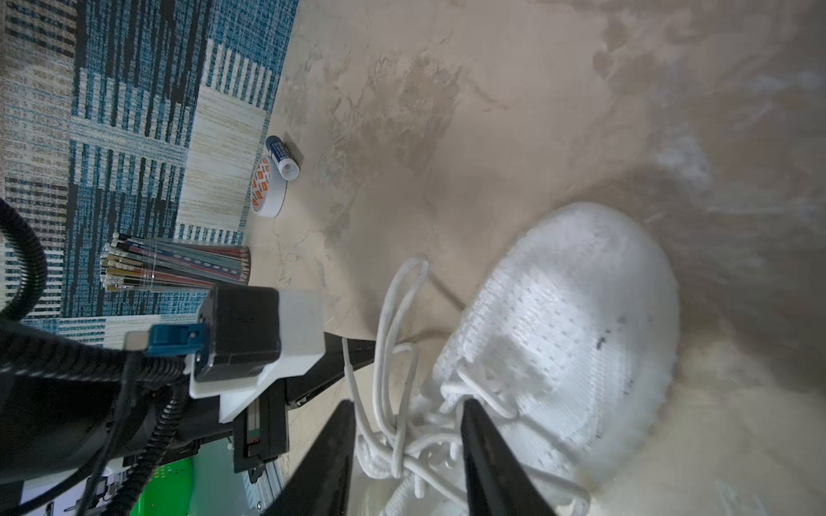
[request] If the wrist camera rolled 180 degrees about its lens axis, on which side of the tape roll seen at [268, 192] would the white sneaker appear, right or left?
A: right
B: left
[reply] B
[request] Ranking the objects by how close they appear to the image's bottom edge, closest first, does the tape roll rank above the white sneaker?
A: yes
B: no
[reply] B
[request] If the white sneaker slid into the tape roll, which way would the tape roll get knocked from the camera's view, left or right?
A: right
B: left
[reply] B
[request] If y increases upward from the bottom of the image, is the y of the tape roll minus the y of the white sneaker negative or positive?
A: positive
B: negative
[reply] A
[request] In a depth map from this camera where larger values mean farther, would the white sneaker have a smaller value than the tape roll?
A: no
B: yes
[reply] B
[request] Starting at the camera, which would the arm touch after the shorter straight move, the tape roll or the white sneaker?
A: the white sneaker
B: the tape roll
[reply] A
